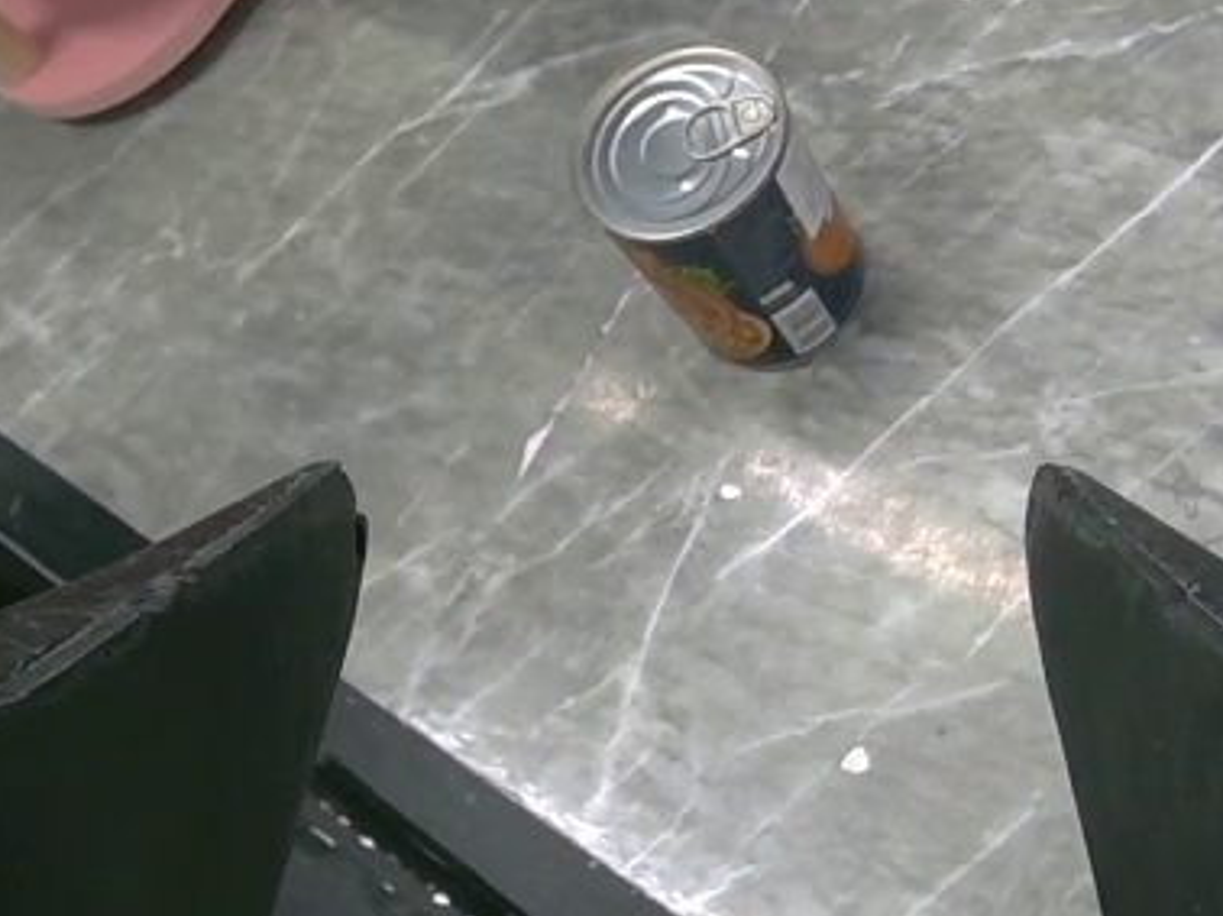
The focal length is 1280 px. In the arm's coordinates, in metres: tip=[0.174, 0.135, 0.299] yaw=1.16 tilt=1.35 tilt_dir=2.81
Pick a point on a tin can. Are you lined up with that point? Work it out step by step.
Tin can: at (697, 176)
Going straight down, the gripper lands at: (1051, 794)
Error right in the image ≈ -0.077 m
Error up in the image ≈ 0.176 m
Image right, in the arm's axes = (cos(yaw), sin(yaw)) = (cos(1.16), sin(1.16)) = (0.399, 0.917)
Image up, in the arm's axes = (-sin(yaw), cos(yaw)) = (-0.917, 0.399)
Move = error right · image right + error up · image up = -0.077 · (0.399, 0.917) + 0.176 · (-0.917, 0.399) = (-0.192, 0.000) m
Goal = tip + move = (0.174, 0.135) + (-0.192, 0.000) = (-0.018, 0.135) m
Length of the move = √((-0.192)² + 0.000²) = 0.192 m
Lined up (within 0.02 m)? 0.192 ≥ 0.02, so no
